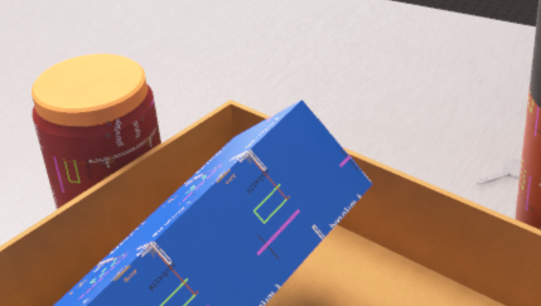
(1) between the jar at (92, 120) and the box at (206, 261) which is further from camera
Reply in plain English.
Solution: the jar
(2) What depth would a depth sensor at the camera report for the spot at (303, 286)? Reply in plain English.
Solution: 62.7 cm or so.
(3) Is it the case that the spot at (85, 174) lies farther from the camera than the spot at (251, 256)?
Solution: yes
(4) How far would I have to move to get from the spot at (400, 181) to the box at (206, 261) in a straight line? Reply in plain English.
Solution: They're about 18.8 cm apart.
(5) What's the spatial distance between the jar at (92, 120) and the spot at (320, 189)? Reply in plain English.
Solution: Just about 18.8 cm.
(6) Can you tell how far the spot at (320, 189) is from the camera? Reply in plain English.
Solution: 50.9 cm, roughly.
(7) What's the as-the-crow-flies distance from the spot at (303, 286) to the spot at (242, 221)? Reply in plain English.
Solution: I'd say 16.0 cm.
